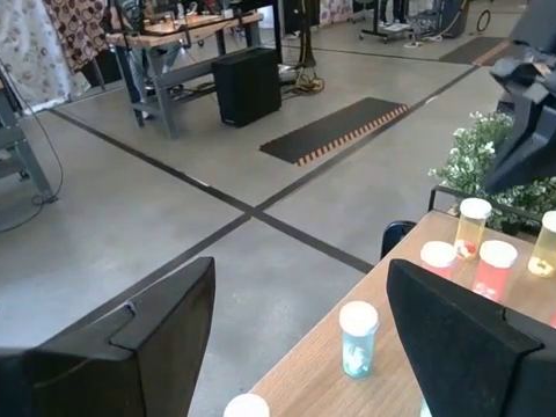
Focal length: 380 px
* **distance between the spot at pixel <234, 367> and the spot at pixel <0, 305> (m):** 1.23
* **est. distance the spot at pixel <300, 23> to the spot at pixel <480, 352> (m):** 4.90
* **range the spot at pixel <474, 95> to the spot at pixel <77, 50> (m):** 4.27
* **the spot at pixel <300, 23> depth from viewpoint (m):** 4.44
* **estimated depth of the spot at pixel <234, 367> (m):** 1.39
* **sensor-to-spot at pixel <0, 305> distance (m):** 1.77
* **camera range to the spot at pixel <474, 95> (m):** 3.45
